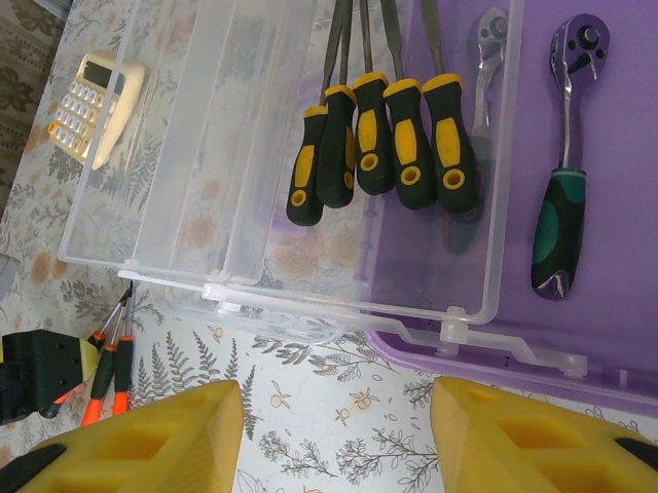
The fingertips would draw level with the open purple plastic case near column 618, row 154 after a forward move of 5.4 inches.
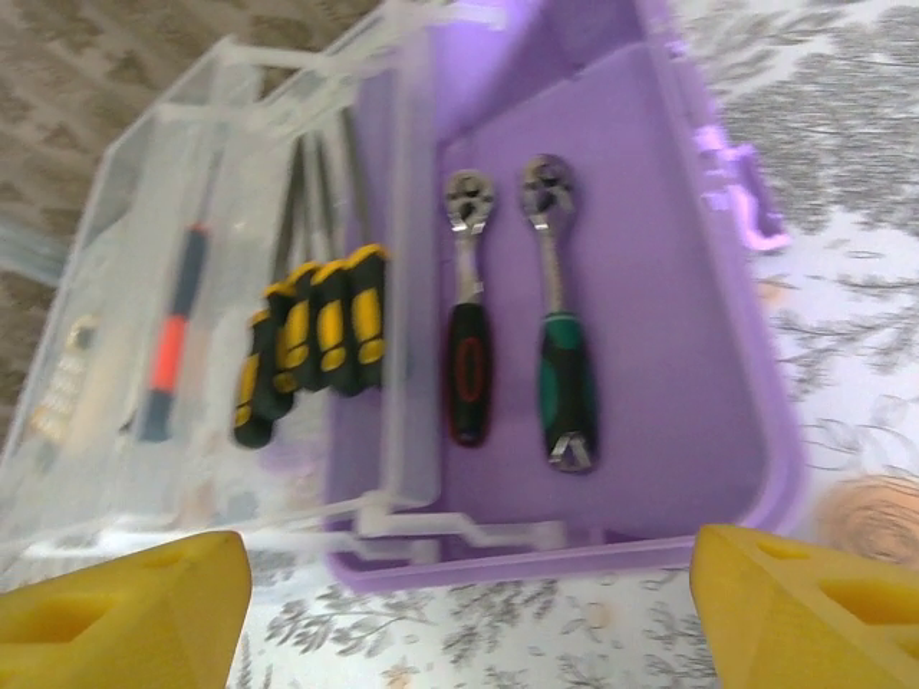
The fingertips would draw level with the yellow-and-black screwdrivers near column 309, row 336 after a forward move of 4.9 inches.
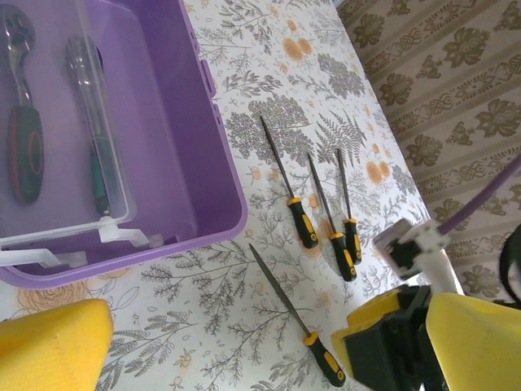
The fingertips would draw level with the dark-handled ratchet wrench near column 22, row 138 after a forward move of 5.6 inches.
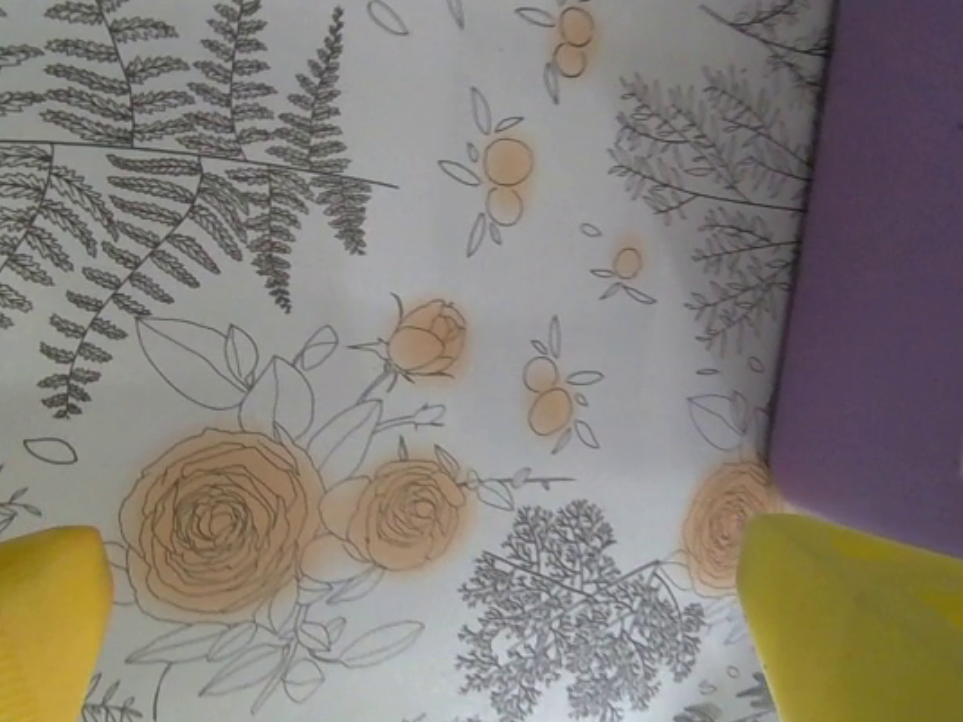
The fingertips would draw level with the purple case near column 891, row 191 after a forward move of 3.9 inches.
